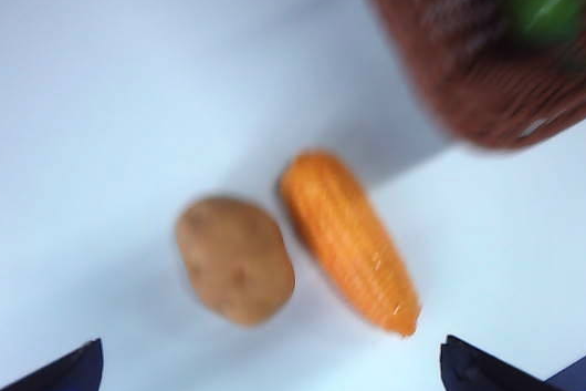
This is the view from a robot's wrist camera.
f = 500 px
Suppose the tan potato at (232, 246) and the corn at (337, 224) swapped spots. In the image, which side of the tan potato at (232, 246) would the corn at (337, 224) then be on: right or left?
left
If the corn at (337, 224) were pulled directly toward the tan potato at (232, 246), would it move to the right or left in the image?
left
